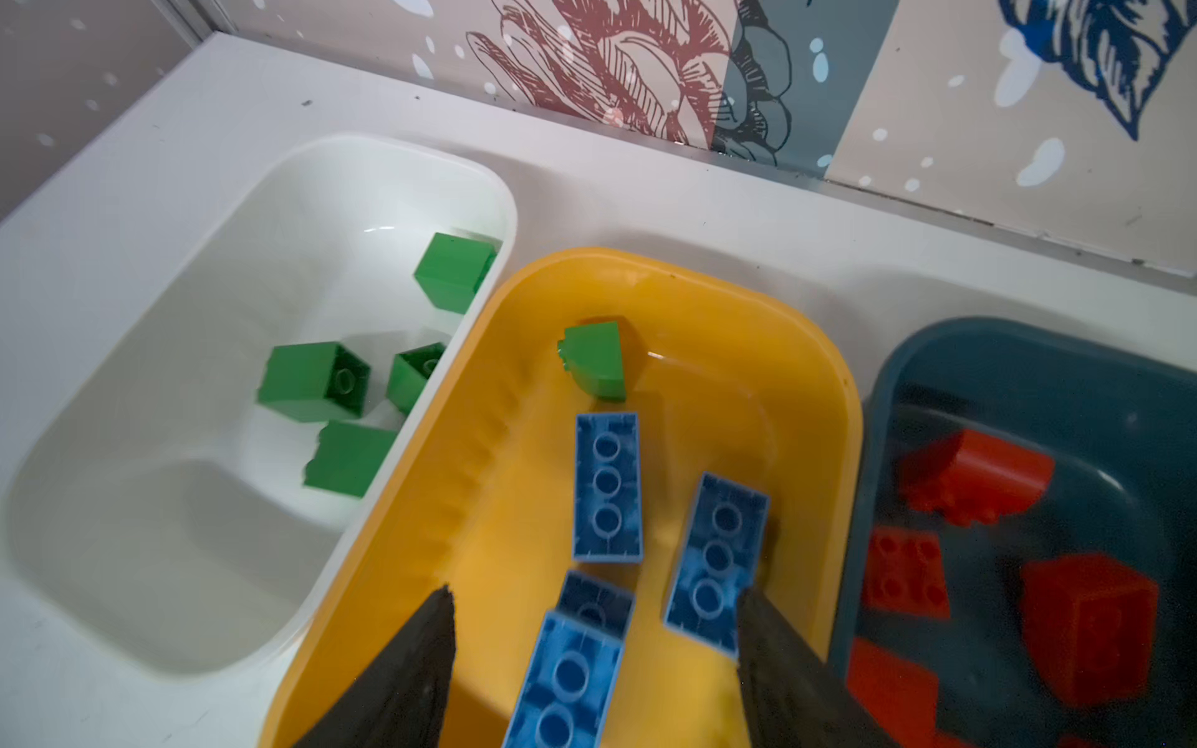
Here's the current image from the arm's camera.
- If the square green brick at (x=313, y=380) were shoved to the right across the picture, would it head toward the middle or the edge?
= the middle
- Moving leftward in the image from the square green brick at (x=313, y=380), is the gripper heading away from or toward the blue brick at (x=725, y=531)?
= away from
